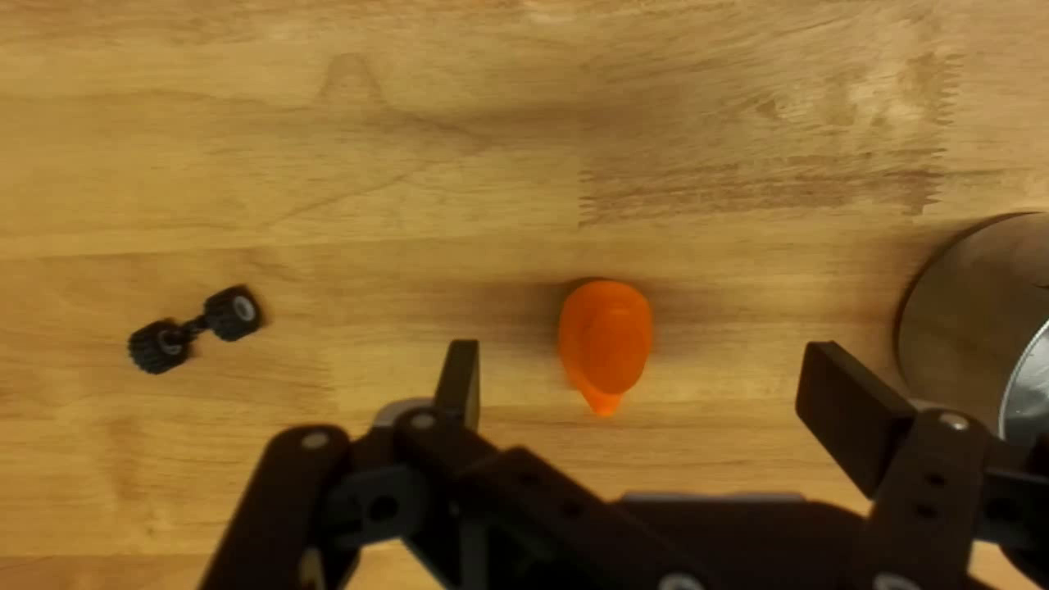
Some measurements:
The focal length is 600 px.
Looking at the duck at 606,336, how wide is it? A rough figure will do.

Probably around 4 centimeters.

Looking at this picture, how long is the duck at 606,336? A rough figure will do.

5 centimeters, roughly.

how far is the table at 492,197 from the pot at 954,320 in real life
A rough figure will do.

That's roughly 17 centimeters.

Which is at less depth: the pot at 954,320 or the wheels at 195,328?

The pot is nearer the lens.

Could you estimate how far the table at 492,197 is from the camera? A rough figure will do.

About 24 centimeters.

